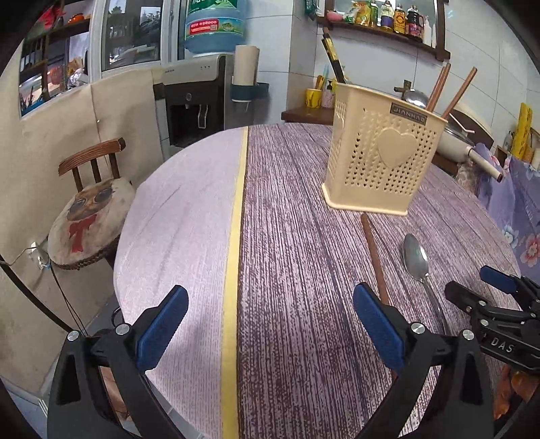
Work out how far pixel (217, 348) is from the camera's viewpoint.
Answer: 12.6 centimetres
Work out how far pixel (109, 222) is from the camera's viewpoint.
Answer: 36.9 centimetres
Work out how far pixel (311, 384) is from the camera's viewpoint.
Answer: 10.9 centimetres
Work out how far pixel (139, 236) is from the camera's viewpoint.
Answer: 20.1 centimetres
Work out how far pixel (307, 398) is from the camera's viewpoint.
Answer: 10.0 centimetres
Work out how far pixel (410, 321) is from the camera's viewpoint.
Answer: 14.1 centimetres
